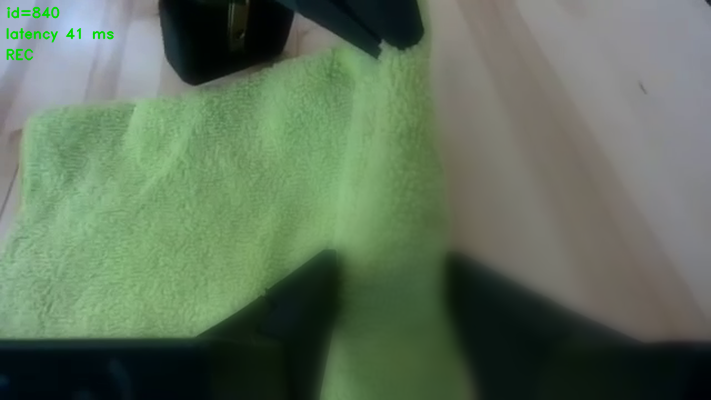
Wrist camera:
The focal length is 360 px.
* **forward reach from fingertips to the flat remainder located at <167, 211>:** 2 inches
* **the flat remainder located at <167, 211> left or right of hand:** left
